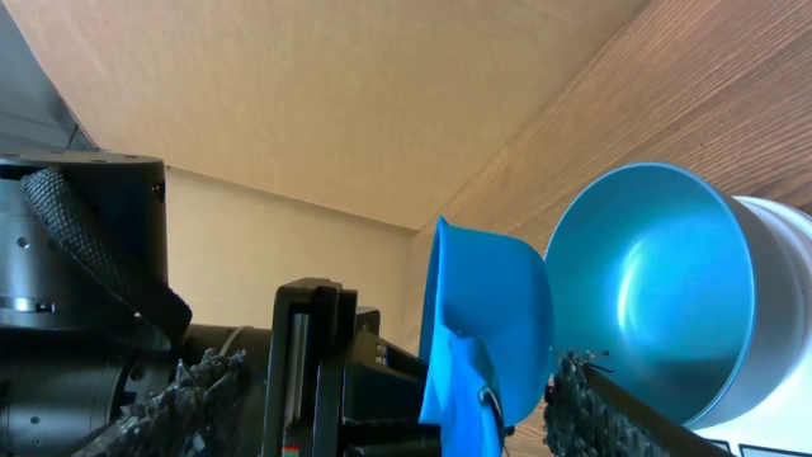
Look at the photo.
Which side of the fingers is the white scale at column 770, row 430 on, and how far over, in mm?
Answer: 208 mm right.
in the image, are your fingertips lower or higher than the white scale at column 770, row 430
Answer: Higher.
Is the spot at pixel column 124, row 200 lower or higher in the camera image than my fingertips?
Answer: Higher.
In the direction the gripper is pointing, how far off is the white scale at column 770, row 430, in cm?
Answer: 9.3 cm.
